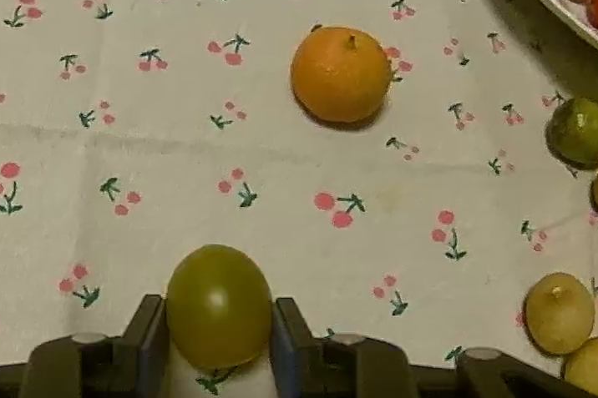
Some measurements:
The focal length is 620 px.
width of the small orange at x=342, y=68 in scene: 3.5 cm
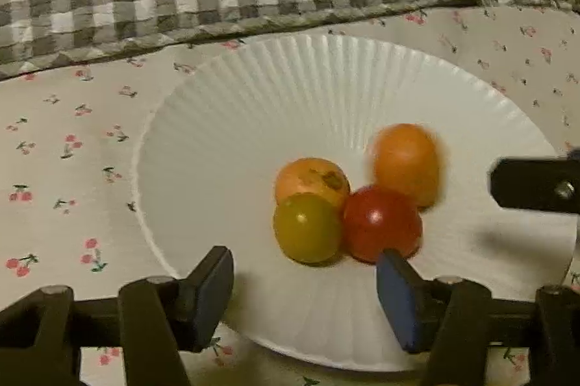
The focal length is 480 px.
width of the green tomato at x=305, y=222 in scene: 2.9 cm
